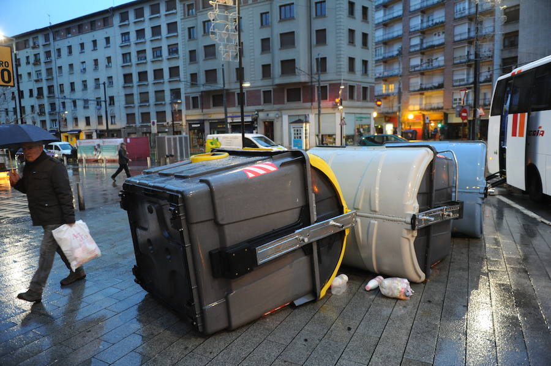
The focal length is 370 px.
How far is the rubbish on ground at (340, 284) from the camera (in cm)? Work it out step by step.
Endpoints: (339, 274), (339, 294)
Actual size ≈ 21.7 cm
Size in the image = 294 - 274 = 20 px
Distance from the camera = focal length · actual size / size in the image = 370 · 21.7 / 20 = 401.4 cm
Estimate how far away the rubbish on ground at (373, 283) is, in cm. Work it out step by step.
Endpoints: (365, 289), (383, 277)
Actual size ≈ 23.8 cm
Size in the image = √((383 - 365)² + (289 - 277)²) = 22 px
Distance from the camera = focal length · actual size / size in the image = 370 · 23.8 / 22 = 400.3 cm
